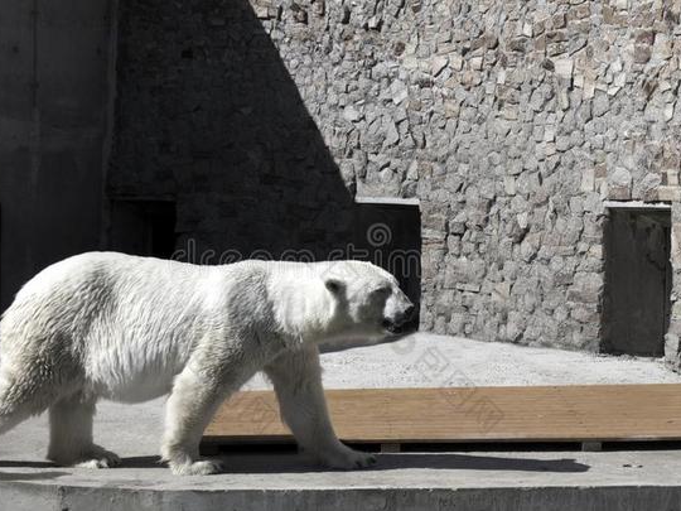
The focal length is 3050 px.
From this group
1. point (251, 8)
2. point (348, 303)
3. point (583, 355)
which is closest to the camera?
point (348, 303)

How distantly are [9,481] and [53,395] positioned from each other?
0.43 metres

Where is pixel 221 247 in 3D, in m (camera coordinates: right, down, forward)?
(-1.07, -0.07, 27.45)

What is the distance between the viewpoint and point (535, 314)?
23.5 meters

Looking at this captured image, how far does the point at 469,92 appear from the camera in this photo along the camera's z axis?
79.4ft

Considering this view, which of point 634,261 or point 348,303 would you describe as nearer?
point 348,303

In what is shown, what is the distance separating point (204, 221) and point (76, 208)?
1433mm

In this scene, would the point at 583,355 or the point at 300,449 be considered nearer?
the point at 300,449

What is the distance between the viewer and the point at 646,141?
852 inches

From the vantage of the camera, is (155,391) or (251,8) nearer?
(155,391)

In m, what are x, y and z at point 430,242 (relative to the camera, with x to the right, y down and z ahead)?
(0.74, -0.10, 24.96)

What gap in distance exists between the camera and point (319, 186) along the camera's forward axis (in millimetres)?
26343

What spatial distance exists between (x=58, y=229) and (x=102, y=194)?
3.00ft

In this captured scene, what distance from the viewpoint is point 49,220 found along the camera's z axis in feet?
91.1

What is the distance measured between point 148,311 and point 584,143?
9.76 m

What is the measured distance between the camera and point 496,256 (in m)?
24.0

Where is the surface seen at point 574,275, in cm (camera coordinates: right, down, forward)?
(176, 15, 2292)

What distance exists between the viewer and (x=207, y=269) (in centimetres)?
1368

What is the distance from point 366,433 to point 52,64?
532 inches

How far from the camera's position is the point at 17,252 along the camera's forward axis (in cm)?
2710

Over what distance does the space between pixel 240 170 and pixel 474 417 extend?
12.2 metres

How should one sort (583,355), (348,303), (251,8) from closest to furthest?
(348,303)
(583,355)
(251,8)

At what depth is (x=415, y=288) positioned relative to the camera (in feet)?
88.4
